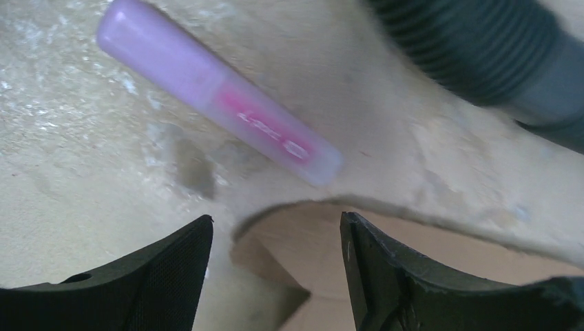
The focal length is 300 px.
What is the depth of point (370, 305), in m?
0.100
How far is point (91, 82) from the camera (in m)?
0.126
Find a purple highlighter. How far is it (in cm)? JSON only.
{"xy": [140, 38], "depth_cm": 11.1}
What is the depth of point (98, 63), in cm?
12.4
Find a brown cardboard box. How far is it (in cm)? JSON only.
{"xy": [286, 248], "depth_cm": 17.6}
